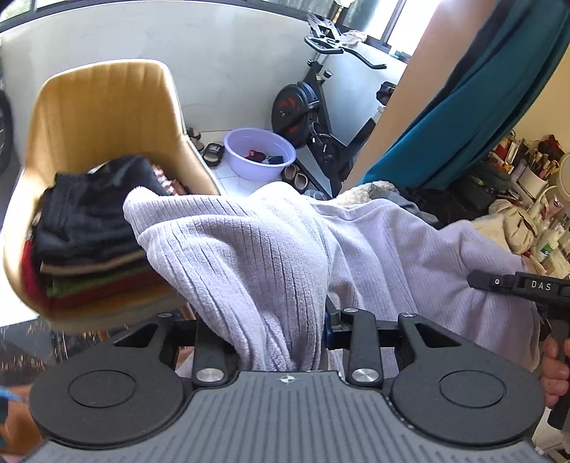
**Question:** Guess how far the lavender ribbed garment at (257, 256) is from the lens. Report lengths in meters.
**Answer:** 0.105

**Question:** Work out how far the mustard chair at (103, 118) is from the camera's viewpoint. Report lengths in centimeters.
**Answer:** 54.3

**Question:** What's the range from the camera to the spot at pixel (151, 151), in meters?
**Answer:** 0.655

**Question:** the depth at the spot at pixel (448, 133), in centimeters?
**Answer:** 60.6

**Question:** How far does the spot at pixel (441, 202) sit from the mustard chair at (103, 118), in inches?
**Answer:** 39.7

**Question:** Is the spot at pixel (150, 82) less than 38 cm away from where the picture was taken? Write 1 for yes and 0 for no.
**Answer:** 0

